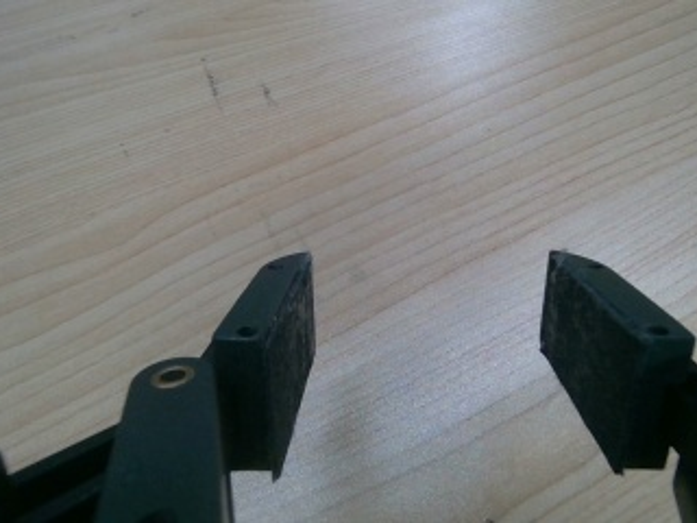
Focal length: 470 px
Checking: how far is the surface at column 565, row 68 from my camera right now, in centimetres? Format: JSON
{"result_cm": 19.7}
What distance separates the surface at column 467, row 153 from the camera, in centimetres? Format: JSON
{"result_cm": 17.9}
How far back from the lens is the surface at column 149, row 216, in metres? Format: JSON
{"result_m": 0.181}
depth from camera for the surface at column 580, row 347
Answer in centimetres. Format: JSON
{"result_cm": 8.3}
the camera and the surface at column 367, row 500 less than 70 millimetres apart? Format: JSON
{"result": false}
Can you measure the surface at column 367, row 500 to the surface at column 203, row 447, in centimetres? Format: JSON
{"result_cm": 8.2}
